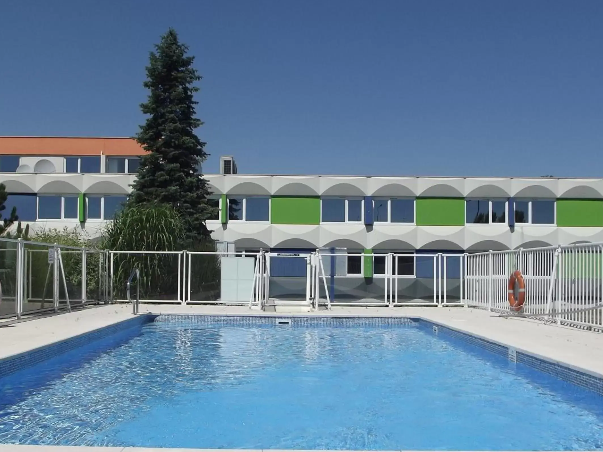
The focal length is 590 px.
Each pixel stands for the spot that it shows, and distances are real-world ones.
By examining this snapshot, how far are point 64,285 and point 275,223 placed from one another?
1238cm

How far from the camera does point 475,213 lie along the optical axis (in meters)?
25.4

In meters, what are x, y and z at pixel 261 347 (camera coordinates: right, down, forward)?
(-0.68, 2.07, 9.91)

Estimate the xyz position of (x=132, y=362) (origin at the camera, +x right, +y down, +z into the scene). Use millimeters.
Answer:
(-2412, 1952, 8245)

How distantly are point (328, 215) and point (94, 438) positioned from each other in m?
20.8

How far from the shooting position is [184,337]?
437 inches

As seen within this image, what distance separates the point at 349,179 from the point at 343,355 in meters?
15.9

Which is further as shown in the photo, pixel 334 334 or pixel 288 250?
pixel 288 250

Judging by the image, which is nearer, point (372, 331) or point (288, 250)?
point (372, 331)

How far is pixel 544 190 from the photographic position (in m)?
25.2

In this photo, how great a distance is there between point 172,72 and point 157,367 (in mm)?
15291

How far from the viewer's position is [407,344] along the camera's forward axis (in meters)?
10.6

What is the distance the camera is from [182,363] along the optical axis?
831 centimetres

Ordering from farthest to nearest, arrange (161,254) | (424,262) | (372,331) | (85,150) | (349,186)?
1. (85,150)
2. (349,186)
3. (424,262)
4. (161,254)
5. (372,331)

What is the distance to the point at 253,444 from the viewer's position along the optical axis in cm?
454

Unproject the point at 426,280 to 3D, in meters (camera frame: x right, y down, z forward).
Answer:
(4.58, 2.01, 21.75)

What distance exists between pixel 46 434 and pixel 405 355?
610 centimetres

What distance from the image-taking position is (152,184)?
20.3 meters

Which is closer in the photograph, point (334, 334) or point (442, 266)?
point (334, 334)

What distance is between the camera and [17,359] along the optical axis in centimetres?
657

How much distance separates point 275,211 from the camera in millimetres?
24781

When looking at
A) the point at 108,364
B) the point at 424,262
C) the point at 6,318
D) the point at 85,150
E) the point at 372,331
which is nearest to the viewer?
the point at 108,364

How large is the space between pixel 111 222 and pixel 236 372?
11755 mm
